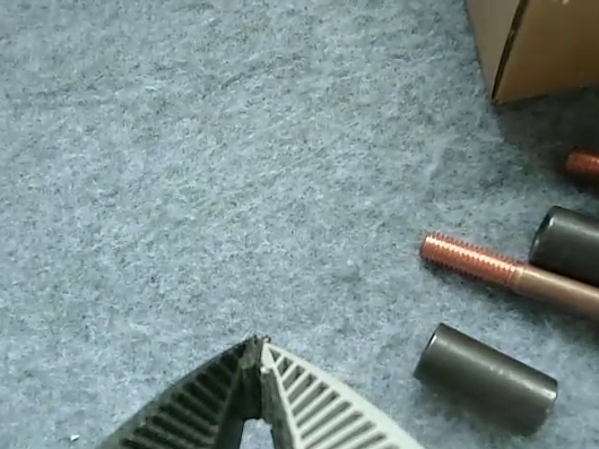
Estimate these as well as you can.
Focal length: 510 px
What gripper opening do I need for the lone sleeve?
0.6 inches
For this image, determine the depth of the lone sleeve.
5.4 inches
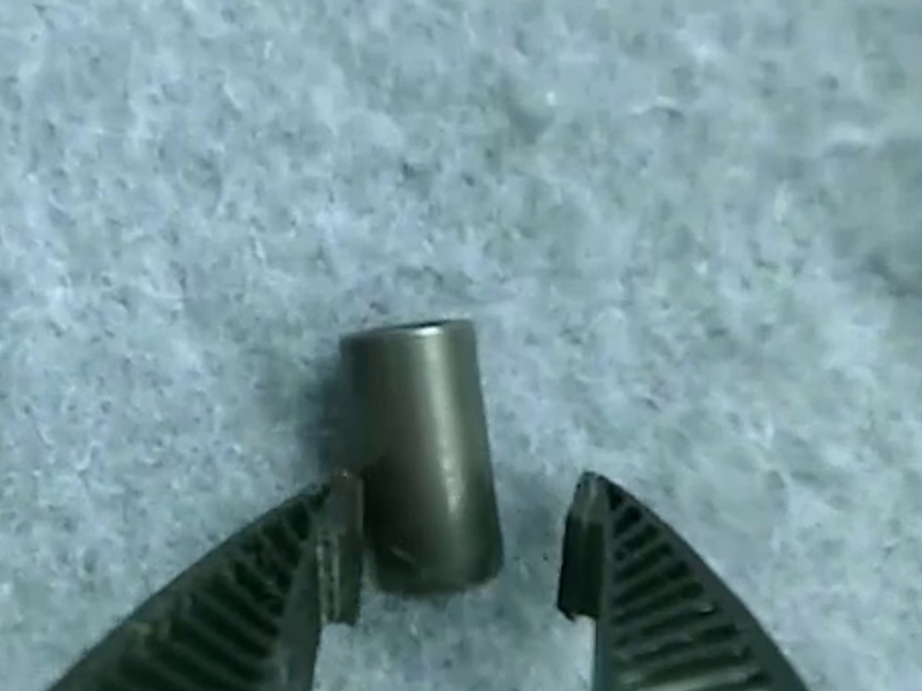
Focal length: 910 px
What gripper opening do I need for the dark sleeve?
0.7 inches
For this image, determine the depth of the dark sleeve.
4.4 inches
